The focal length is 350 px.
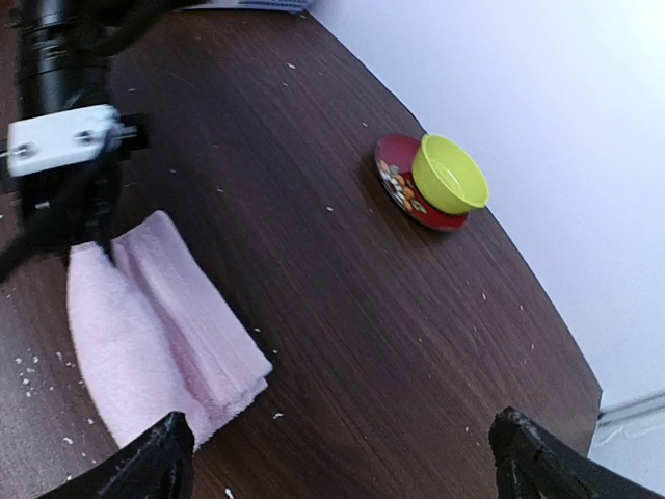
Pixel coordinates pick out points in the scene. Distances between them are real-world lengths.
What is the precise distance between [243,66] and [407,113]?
0.278 metres

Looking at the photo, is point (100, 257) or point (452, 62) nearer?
point (100, 257)

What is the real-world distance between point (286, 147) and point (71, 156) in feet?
0.954

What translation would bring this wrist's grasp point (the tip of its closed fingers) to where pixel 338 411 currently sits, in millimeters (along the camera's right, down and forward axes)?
(-1, 74, 165)

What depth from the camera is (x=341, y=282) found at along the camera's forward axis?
12.59 inches

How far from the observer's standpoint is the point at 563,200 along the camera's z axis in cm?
44.6

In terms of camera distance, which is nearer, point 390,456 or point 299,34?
point 390,456

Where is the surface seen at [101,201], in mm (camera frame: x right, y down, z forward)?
(-81, -16, 102)

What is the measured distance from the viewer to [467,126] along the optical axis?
50.7 centimetres

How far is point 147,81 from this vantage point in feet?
1.056

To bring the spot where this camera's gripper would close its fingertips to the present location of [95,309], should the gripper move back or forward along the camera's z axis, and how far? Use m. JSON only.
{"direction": "forward", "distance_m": 0.067}

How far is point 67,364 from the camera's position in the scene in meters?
0.177

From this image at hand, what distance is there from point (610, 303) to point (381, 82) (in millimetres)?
531

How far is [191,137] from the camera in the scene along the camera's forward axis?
0.317 metres

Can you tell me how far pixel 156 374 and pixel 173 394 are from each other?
0.014 m

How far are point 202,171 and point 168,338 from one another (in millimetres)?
165

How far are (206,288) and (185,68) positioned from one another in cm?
28.9

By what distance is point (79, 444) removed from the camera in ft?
0.515

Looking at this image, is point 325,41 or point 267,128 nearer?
point 267,128

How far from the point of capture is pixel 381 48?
0.544m

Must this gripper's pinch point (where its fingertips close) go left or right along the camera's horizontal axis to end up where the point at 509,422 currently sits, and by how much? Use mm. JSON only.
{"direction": "right", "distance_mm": 47}

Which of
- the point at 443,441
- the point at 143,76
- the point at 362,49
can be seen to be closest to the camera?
the point at 443,441

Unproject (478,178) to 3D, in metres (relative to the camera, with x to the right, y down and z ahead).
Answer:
(0.189, -0.092, 0.441)

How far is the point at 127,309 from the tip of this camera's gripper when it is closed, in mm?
141

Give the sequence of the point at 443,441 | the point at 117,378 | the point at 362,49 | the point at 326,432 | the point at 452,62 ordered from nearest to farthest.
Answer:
the point at 117,378 < the point at 326,432 < the point at 443,441 < the point at 452,62 < the point at 362,49

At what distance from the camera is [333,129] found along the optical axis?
0.428 meters

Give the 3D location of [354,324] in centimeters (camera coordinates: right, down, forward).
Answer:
(1.5, 6.8, 30.4)
